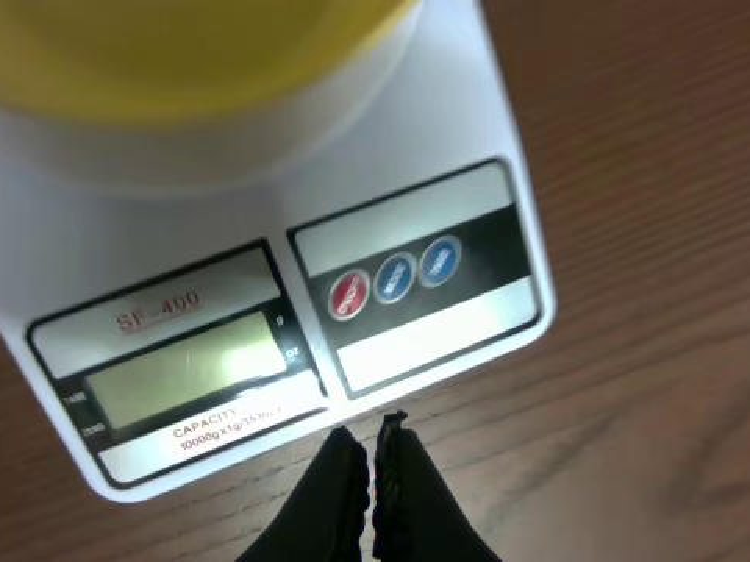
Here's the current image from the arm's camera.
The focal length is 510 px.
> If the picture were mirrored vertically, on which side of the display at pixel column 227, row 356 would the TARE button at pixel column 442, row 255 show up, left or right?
right
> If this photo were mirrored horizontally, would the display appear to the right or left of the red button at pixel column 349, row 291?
right
